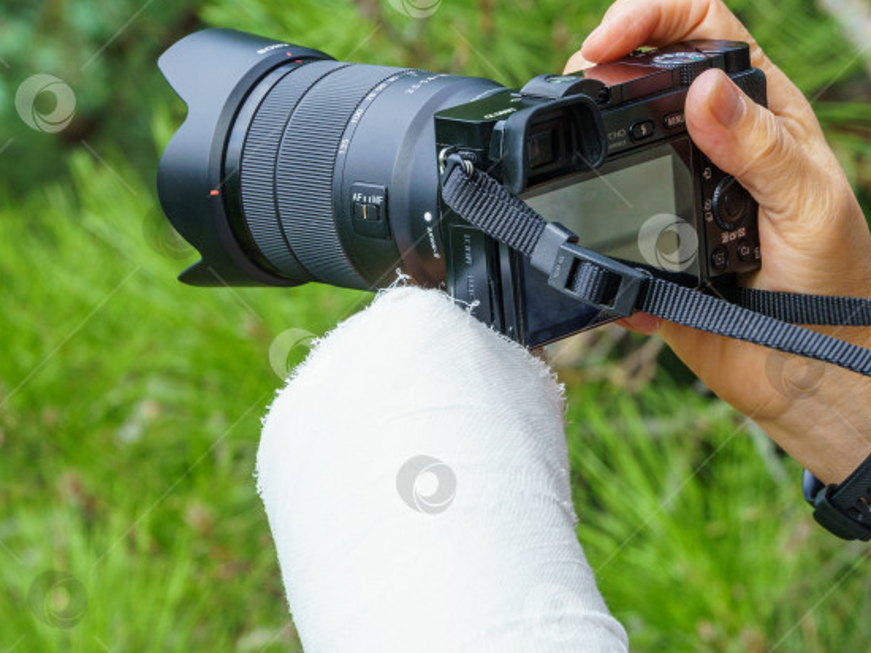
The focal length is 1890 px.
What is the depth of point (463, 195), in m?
0.53
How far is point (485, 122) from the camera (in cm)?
53.7
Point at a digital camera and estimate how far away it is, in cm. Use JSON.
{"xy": [382, 171], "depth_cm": 57.7}
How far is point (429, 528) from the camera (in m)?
0.48
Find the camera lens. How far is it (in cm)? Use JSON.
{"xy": [304, 162], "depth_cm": 60.5}
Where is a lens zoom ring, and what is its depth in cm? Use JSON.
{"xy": [320, 170], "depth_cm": 59.9}
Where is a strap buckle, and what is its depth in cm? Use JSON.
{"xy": [597, 279], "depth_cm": 52.3}
